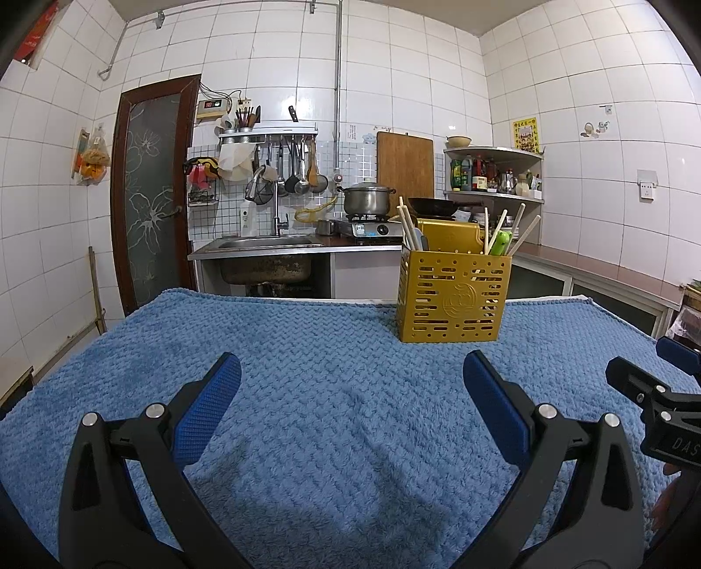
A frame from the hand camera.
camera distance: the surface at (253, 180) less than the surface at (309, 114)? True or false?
true
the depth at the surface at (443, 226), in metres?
0.39 m
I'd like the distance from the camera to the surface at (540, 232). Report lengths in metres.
1.54 m
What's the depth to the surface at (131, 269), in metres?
1.41 m
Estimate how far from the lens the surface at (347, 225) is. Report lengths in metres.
1.28 m
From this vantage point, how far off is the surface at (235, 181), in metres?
1.46 m
